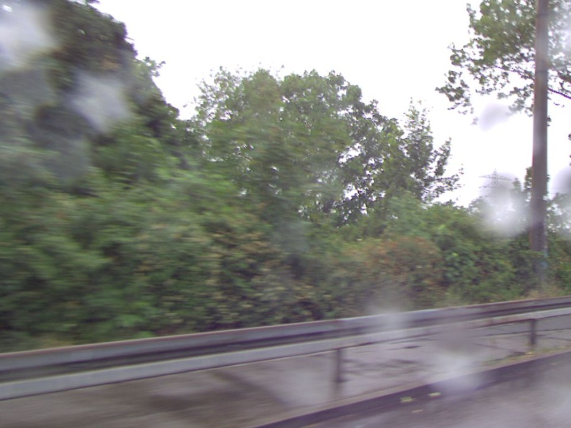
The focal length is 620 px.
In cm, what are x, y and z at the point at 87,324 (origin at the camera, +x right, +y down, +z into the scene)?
(-244, 135, 817)

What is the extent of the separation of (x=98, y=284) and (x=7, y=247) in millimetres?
1149

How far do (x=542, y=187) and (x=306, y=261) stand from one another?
27.4 ft

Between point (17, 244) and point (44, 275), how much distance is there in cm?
49

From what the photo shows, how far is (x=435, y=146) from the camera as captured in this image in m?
23.9

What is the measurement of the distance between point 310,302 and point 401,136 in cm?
1591

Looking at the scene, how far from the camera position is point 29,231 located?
898cm

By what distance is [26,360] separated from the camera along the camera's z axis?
7.56m

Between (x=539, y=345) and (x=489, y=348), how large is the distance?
926 millimetres

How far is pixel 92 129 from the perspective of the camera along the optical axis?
1278 centimetres

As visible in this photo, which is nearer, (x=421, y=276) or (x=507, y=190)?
(x=421, y=276)

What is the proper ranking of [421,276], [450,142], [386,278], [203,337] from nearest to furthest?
[203,337] → [386,278] → [421,276] → [450,142]

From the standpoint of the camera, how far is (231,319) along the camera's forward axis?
31.9 ft

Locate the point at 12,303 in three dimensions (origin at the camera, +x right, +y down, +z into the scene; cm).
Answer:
(-309, 100, 760)

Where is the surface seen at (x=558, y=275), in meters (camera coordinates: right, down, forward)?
(7.72, 1.66, 16.48)

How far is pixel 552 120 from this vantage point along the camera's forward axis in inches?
765

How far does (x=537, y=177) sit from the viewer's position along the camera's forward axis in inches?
628

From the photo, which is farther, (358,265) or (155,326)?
(358,265)

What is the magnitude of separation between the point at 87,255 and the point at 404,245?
681cm

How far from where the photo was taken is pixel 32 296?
7.93 meters

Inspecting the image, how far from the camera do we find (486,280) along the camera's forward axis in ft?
44.9

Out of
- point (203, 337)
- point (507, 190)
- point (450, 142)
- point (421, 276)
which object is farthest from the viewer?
point (450, 142)
